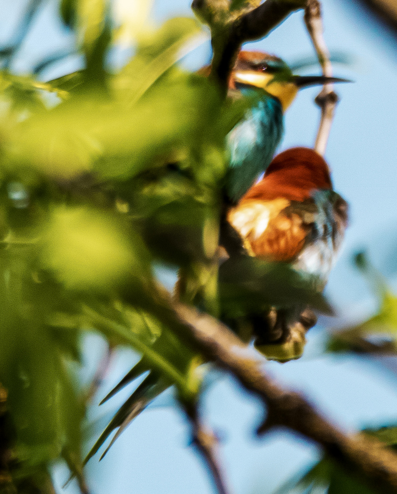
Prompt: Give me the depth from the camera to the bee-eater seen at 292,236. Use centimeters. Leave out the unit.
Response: 50.0

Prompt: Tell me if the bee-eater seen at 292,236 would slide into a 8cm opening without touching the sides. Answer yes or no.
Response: Yes

